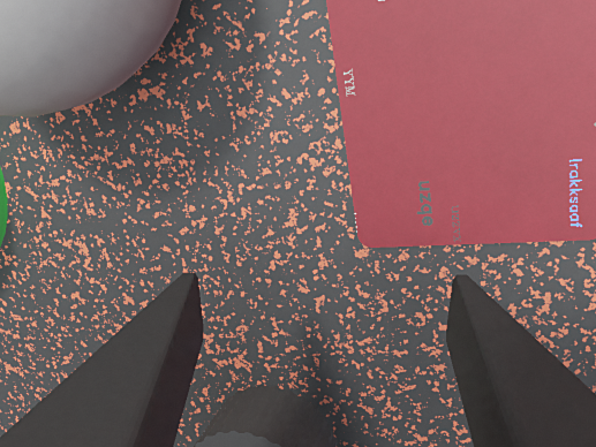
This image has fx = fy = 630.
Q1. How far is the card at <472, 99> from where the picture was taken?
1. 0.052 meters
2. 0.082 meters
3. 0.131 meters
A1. 3

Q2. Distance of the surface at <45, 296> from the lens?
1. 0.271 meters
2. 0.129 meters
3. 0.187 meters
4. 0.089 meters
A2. 3

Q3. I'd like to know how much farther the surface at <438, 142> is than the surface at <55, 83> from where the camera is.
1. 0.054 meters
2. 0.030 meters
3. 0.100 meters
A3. 2

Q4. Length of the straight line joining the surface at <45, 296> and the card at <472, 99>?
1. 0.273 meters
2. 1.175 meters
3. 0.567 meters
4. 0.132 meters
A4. 4

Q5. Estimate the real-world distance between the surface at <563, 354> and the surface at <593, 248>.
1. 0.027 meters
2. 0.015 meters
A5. 1

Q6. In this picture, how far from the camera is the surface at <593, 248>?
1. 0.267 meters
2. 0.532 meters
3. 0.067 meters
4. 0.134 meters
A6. 4

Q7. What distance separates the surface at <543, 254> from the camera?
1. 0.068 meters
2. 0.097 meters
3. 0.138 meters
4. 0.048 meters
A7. 3

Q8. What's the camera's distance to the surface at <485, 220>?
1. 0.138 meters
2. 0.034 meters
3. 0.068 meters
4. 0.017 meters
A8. 1

